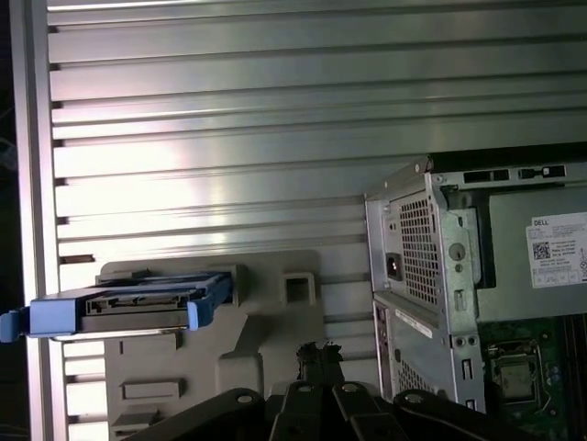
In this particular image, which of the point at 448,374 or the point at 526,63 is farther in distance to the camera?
the point at 526,63

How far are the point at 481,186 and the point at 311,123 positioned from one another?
0.679 ft

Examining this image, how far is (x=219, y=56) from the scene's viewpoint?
0.375m

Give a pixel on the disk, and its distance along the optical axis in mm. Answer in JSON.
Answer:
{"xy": [128, 308], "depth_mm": 211}

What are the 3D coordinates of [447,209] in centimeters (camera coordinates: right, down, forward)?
(8.6, -0.9, 20.2)

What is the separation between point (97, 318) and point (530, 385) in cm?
38.6

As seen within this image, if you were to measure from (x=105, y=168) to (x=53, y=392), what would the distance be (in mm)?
230

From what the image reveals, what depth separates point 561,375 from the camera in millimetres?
353

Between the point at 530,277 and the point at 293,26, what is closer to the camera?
the point at 530,277

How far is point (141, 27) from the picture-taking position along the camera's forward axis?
0.373 metres

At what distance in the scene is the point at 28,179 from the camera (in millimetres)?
363

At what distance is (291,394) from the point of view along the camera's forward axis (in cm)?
11.0

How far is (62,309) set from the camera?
0.677ft

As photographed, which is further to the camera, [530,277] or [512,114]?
[512,114]

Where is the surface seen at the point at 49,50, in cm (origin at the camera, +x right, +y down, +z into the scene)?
(-25.3, -18.0, 37.1)

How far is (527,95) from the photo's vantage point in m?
0.382

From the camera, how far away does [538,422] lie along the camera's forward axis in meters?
0.352

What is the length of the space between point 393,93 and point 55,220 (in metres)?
0.370
